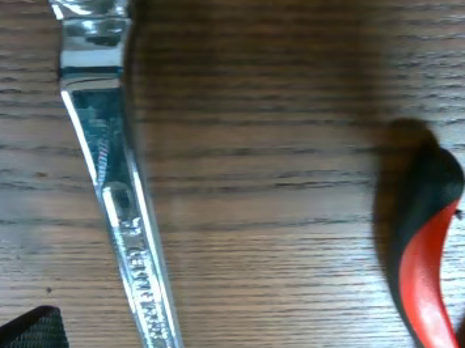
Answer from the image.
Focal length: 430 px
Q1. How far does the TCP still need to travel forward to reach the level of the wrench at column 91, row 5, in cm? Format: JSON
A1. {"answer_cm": 0.7}

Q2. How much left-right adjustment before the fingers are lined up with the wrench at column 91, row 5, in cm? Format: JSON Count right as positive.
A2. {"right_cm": -3.1}

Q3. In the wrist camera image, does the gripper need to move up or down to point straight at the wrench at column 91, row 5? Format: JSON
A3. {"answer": "up"}

